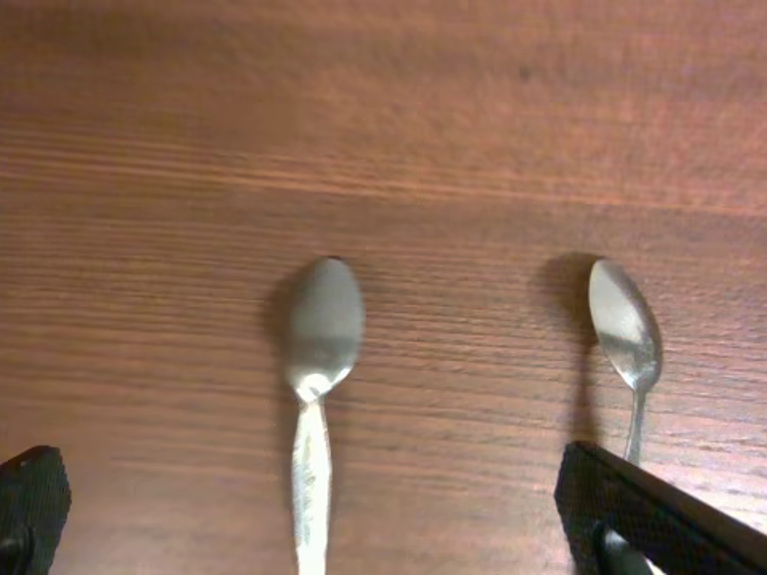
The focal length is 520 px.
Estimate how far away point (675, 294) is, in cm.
17.0
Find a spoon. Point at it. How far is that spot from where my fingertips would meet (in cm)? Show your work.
Where the fingertips would meet: pixel (311, 472), depth ≈ 9.5 cm
Spoon: pixel (326, 317), depth ≈ 17.5 cm
Forward = object depth - fingertip depth = 17.5 - 9.5 = 8.0 cm
Right of the fingertips ≈ 0.4 cm
Down from the fingertips ≈ -2.4 cm
Distance = √(forward² + right² + down²) = √(8.0² + 0.4² + (-2.4)²) = 8.4 cm
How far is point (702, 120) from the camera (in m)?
0.17
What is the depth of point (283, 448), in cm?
18.8
